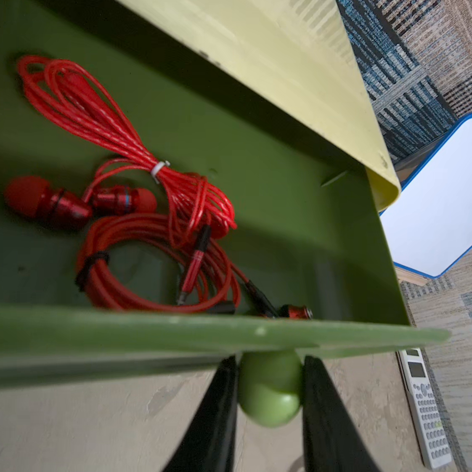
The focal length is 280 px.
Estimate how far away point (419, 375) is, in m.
0.510
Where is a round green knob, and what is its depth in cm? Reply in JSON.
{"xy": [270, 376], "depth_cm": 8.1}
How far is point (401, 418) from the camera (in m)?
0.442
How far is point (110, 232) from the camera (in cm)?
10.3
